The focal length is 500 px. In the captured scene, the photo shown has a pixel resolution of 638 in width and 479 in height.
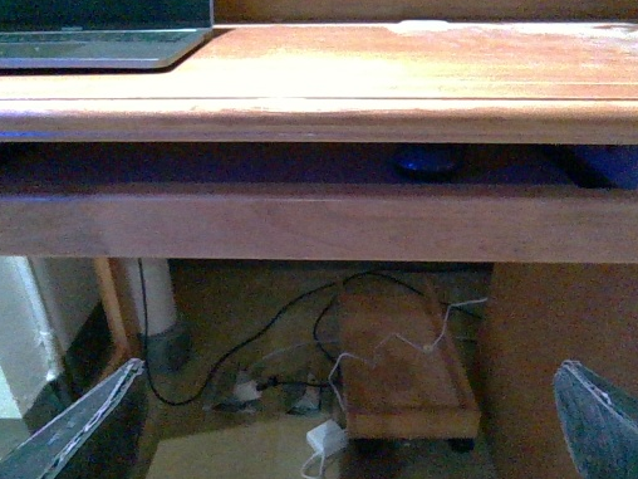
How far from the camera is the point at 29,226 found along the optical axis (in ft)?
1.13

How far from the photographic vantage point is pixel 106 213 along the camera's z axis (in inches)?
13.28

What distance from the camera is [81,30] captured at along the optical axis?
21.20 inches

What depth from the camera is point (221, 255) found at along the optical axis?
0.35 m

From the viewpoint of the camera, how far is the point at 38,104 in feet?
1.02

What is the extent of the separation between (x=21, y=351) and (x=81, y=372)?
0.13 m

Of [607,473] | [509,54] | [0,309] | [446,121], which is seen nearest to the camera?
[607,473]

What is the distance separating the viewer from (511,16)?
0.73 meters

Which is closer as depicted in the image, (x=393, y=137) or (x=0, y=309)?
(x=393, y=137)

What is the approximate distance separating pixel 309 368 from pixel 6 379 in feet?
1.87

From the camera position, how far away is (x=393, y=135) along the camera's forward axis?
1.011 ft

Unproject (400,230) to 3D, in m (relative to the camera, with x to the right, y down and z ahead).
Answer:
(0.053, -0.005, 0.333)

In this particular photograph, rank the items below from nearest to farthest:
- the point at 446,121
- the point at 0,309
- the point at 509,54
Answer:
1. the point at 446,121
2. the point at 509,54
3. the point at 0,309

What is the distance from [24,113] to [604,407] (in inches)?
13.27

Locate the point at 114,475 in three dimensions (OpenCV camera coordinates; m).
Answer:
(-0.035, 0.041, 0.083)

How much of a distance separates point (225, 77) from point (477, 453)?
2.754 feet

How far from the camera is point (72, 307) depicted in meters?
0.95

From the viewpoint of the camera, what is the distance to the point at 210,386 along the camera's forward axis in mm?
1018

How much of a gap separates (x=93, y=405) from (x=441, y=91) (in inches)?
12.23

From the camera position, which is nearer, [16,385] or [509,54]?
[509,54]

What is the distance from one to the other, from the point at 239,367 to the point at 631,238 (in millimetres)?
869

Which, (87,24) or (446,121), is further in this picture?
(87,24)

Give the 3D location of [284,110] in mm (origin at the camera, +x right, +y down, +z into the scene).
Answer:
(-21, -77, 303)
